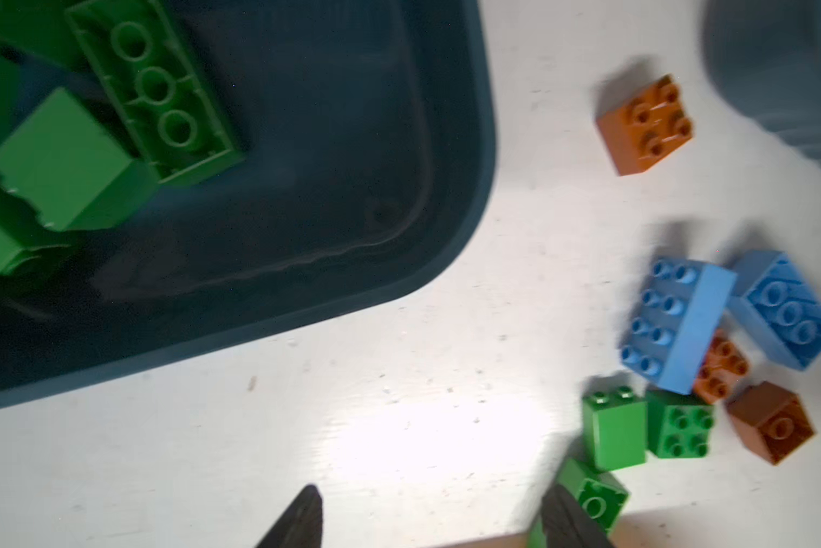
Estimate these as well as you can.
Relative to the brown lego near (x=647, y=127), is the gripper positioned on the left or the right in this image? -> left
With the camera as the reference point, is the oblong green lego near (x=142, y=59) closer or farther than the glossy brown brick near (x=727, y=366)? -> closer
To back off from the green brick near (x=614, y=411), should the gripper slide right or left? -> left
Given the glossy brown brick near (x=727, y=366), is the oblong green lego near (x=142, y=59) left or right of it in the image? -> left
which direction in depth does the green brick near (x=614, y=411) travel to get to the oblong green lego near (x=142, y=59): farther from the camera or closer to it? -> closer
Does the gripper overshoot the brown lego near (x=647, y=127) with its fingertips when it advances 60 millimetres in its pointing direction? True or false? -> False
